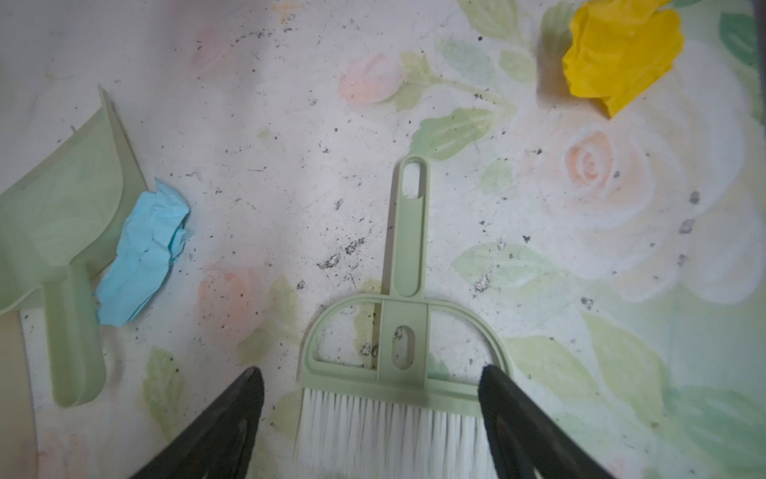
by how far is the pale green brush located at (x=368, y=428) above or below the gripper axis in the wrist cam image -> Down: 2.5 inches
How much approach distance remains between the fingertips and the pale green brush located at (x=368, y=428)? -> 0.9 inches
Is the dustpan located at (x=65, y=210) positioned to the left or right of the gripper in this frame? -> Left
